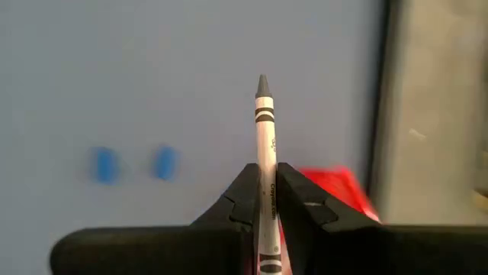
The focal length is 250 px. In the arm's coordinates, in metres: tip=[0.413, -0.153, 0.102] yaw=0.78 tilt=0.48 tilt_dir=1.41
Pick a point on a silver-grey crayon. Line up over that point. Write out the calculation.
Silver-grey crayon: at (265, 145)
Where the gripper would land: (206, 148)
Error right in the image ≈ -0.005 m, ignoring height (the point only appears right of the landing spot because of the viewpoint)
Error up in the image ≈ 0.015 m
Image right, in the arm's axes = (cos(yaw), sin(yaw)) = (cos(0.78), sin(0.78)) = (0.711, 0.703)
Image up, in the arm's axes = (-sin(yaw), cos(yaw)) = (-0.703, 0.711)
Move = error right × image right + error up × image up = -0.005 × (0.711, 0.703) + 0.015 × (-0.703, 0.711) = (-0.014, 0.007) m
Goal = tip + move = (0.413, -0.153) + (-0.014, 0.007) = (0.399, -0.146) m
Length of the move = √((-0.014)² + 0.007²) = 0.016 m
Already lined up (within 0.02 m)? 0.016 < 0.02, so yes
